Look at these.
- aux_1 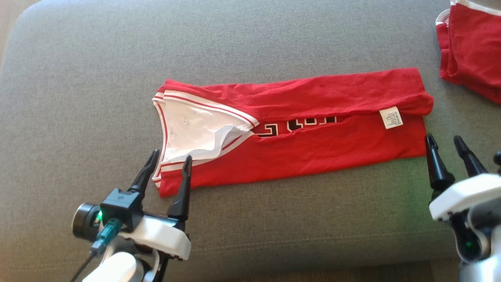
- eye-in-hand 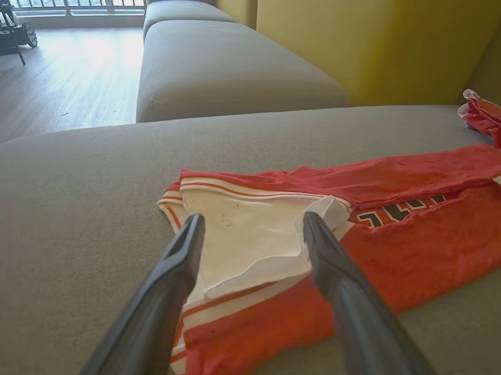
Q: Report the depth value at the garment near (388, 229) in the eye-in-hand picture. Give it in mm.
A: 219mm
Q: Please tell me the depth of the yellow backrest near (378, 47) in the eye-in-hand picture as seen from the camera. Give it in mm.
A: 655mm
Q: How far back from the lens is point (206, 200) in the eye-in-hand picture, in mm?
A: 230mm
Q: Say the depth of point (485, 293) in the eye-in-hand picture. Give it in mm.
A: 206mm
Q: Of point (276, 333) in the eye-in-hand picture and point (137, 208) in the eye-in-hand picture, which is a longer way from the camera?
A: Point (137, 208) in the eye-in-hand picture
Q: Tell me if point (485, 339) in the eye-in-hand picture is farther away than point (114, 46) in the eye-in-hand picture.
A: No
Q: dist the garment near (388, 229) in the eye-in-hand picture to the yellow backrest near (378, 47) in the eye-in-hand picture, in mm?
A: 625mm
